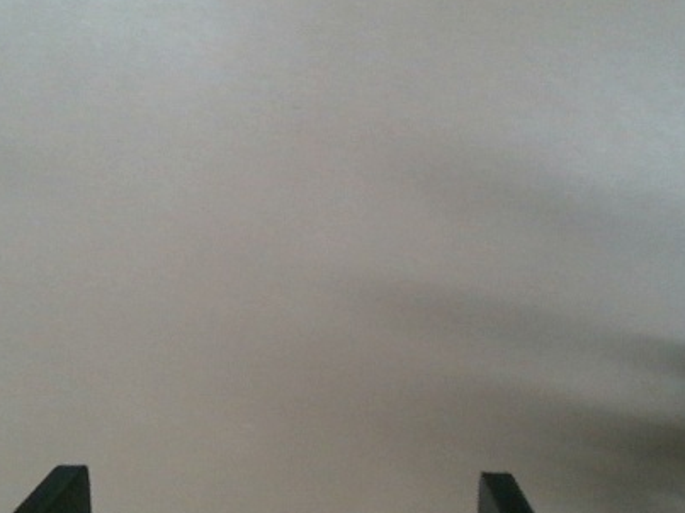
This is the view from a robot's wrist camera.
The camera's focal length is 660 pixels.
line length the point at (46, 388) to the point at (124, 118) (centimetres) = 24
the point at (631, 321) depth (centimetres) = 55
estimated 3D distance, the point at (546, 208) to the point at (607, 260) (centimetres) = 7
estimated depth of the point at (46, 388) (centimetres) = 55
the point at (124, 118) observed depth (centimetres) = 50
